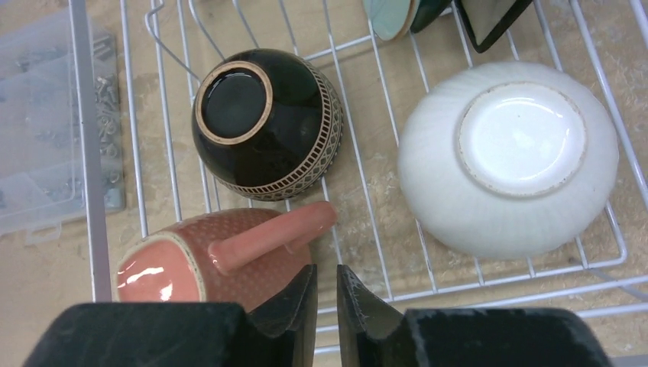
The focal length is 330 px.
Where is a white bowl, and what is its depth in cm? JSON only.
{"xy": [507, 157], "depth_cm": 14.9}
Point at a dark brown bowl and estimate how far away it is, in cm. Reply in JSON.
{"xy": [268, 123], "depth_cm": 19.8}
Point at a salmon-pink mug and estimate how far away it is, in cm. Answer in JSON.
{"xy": [206, 256], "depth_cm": 15.5}
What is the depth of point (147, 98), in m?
0.333
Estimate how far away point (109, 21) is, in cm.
35.9
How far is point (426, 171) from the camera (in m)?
0.177
